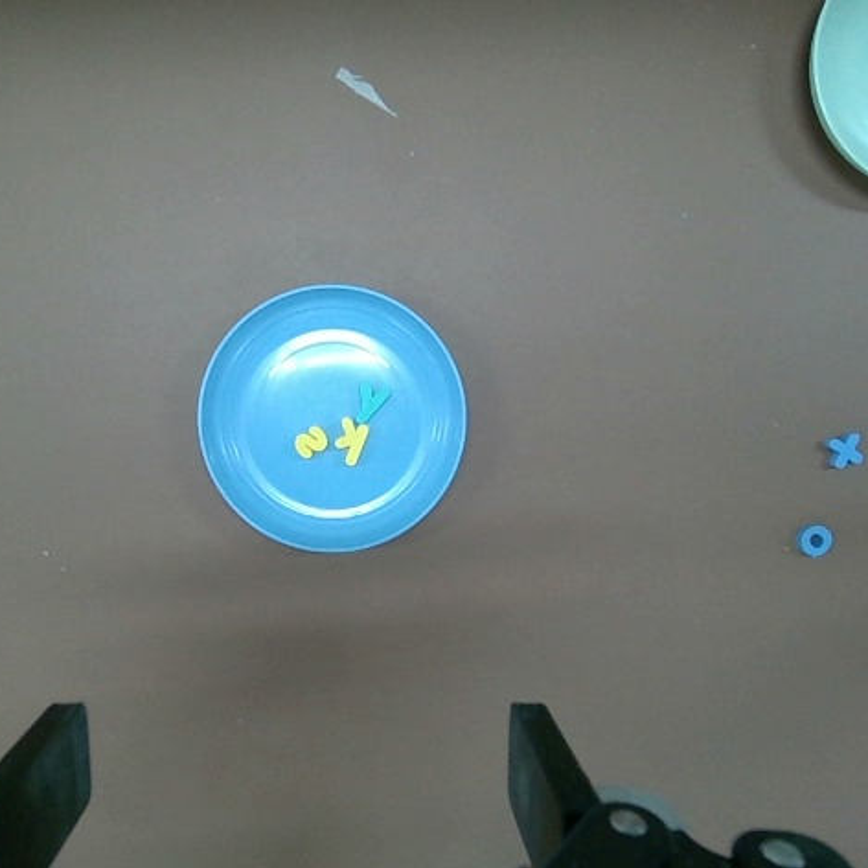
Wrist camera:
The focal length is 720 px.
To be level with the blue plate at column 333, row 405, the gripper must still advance 38 cm.
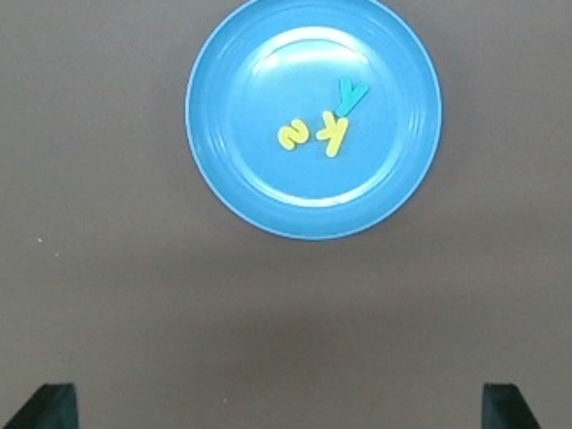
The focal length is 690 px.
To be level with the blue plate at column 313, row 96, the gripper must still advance 39 cm.
